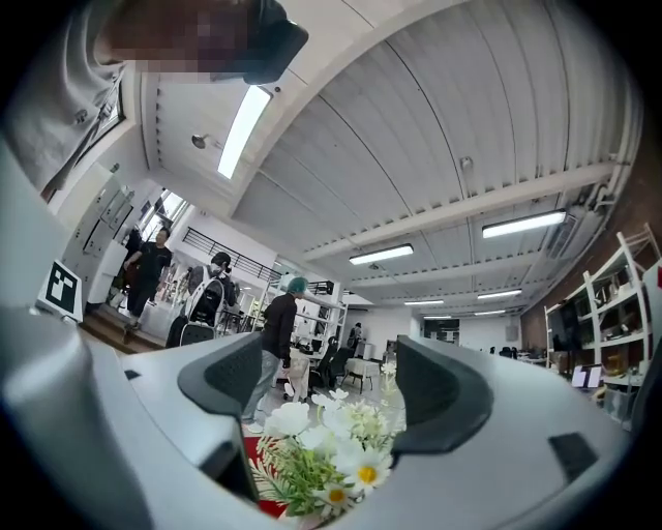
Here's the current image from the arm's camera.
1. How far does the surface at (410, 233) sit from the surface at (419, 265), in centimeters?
120.0
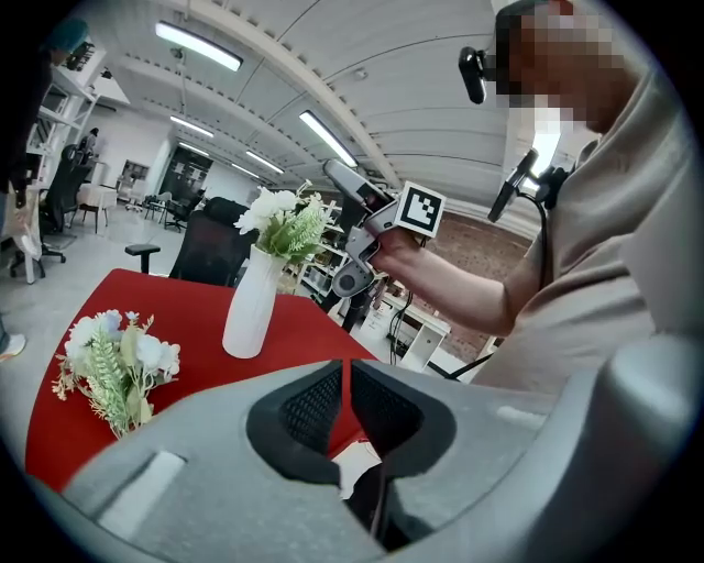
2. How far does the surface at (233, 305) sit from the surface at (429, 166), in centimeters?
312.9
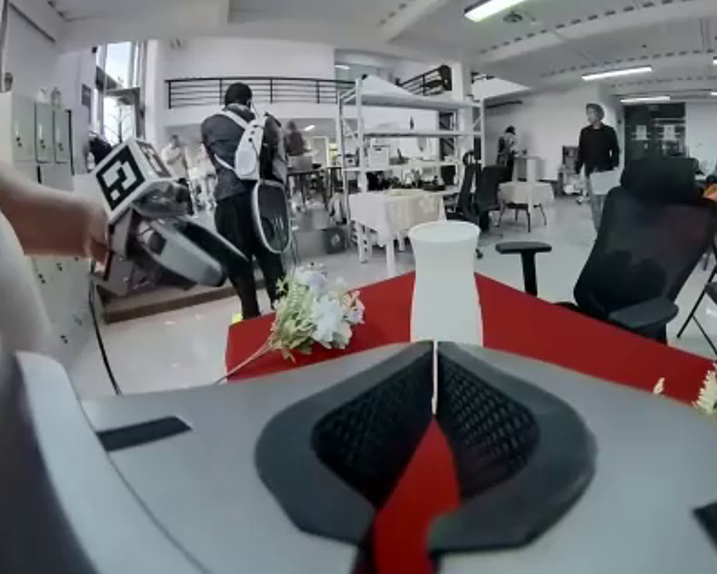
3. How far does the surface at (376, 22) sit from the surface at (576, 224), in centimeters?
417.7
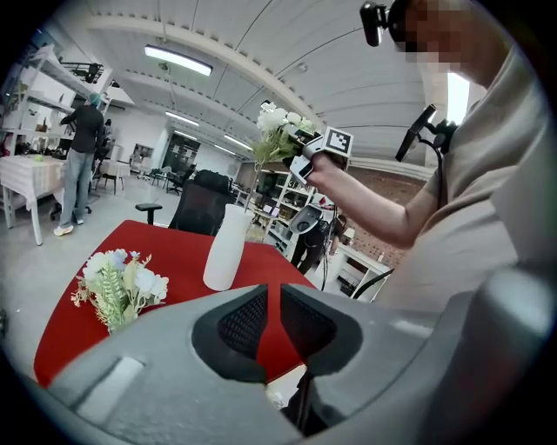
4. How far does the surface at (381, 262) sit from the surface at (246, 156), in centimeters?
560.1
